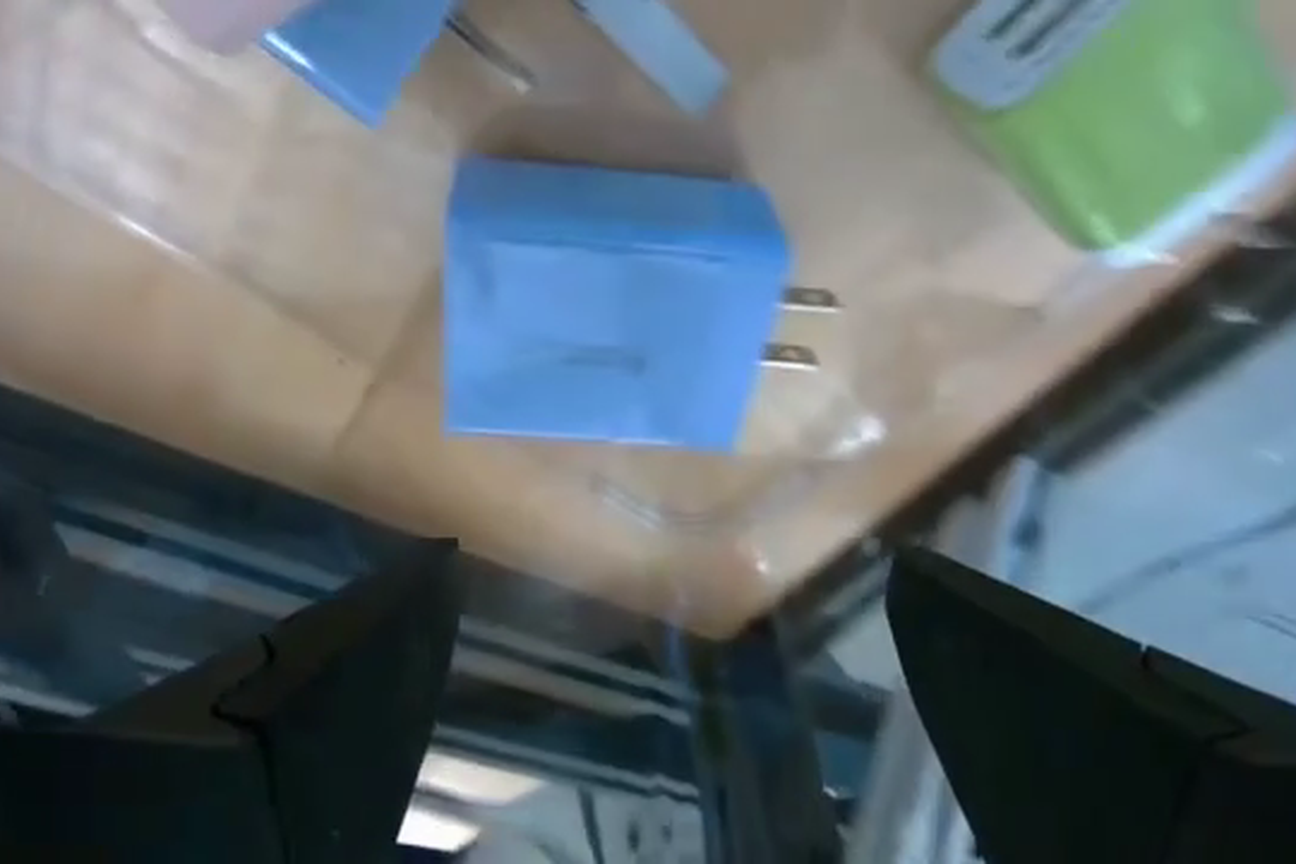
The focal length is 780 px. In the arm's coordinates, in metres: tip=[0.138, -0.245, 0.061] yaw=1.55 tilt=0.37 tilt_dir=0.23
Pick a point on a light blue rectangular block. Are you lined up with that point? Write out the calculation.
Light blue rectangular block: at (618, 267)
Going straight down, the gripper lands at: (634, 400)
Offset right in the image ~ -0.004 m
Offset up in the image ~ 0.027 m
Image right, in the arm's axes = (cos(yaw), sin(yaw)) = (cos(1.55), sin(1.55)) = (0.021, 1.000)
Image up, in the arm's axes = (-sin(yaw), cos(yaw)) = (-1.000, 0.021)
Move = offset right * image right + offset up * image up = -0.004 * (0.021, 1.000) + 0.027 * (-1.000, 0.021) = (-0.027, -0.003) m
Target = tip + move = (0.138, -0.245) + (-0.027, -0.003) = (0.111, -0.248) m
Length of the move = sqrt((-0.027)**2 + (-0.003)**2) = 0.027 m
Lined up (within 0.02 m)? 0.027 >= 0.02, so no
